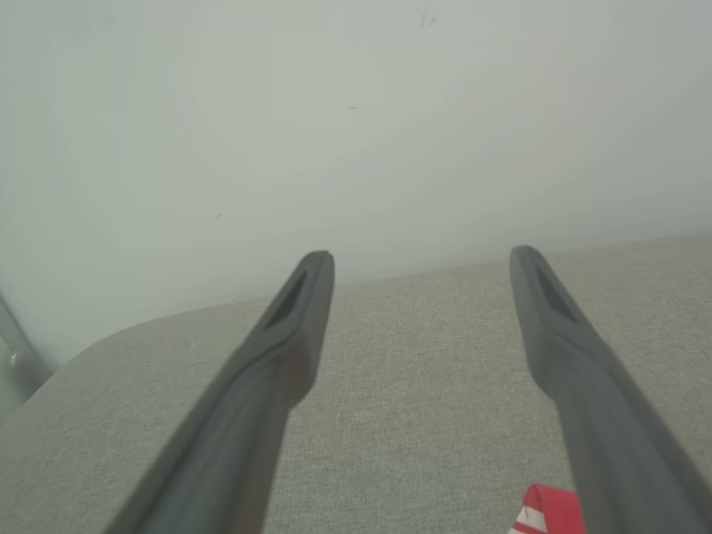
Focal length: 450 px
pixel (x=464, y=415) z-depth: 287 millimeters
distance between pixel (x=464, y=415) and pixel (x=193, y=368): 241 millimeters
range pixel (x=692, y=121) to pixel (x=614, y=411): 671 millimeters
pixel (x=132, y=254) depth (from camera): 699 millimeters
pixel (x=193, y=368) depth from viewpoint: 417 millimeters
estimated depth of pixel (x=614, y=411): 60 millimeters
range to pixel (x=692, y=121): 529 millimeters
